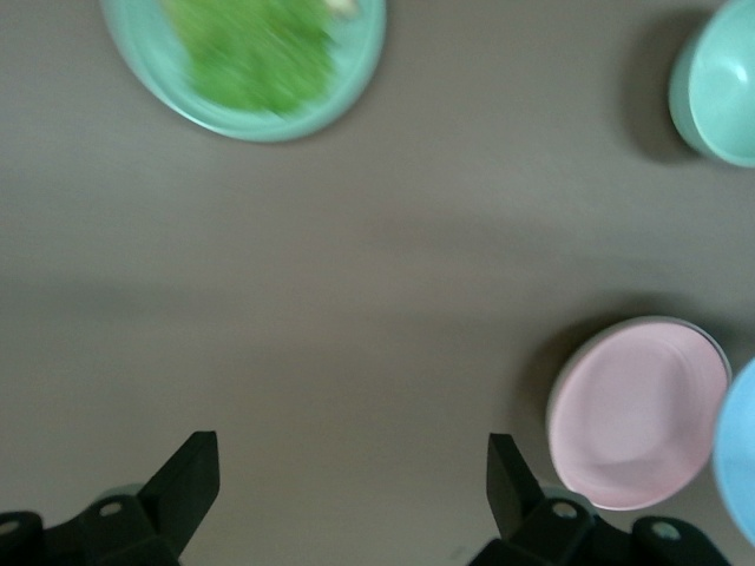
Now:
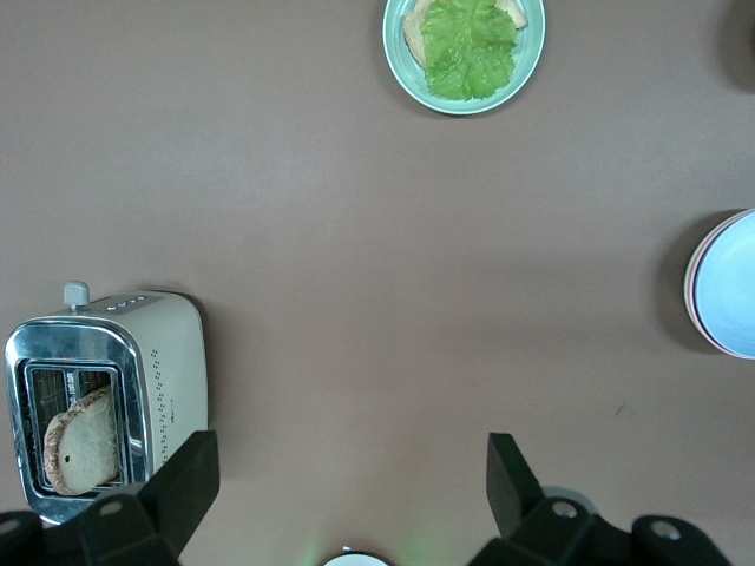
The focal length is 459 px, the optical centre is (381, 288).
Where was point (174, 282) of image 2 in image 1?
out of view
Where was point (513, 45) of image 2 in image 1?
[332, 41]
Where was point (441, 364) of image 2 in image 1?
hidden
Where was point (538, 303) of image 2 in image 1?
[355, 418]
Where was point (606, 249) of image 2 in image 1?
[454, 352]
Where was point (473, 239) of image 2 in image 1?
[264, 324]
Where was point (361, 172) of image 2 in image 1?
[86, 206]
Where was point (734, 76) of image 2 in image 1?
[638, 138]
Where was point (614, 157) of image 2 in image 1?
[474, 227]
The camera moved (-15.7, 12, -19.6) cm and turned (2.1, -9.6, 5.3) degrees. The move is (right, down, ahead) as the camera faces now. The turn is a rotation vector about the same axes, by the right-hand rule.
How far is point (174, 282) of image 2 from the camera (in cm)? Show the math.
In image 1: out of view, so can't triangulate
Estimated depth ≈ 64.5 cm
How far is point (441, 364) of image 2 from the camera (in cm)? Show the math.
In image 1: hidden, so can't triangulate
Estimated depth ≈ 65.3 cm
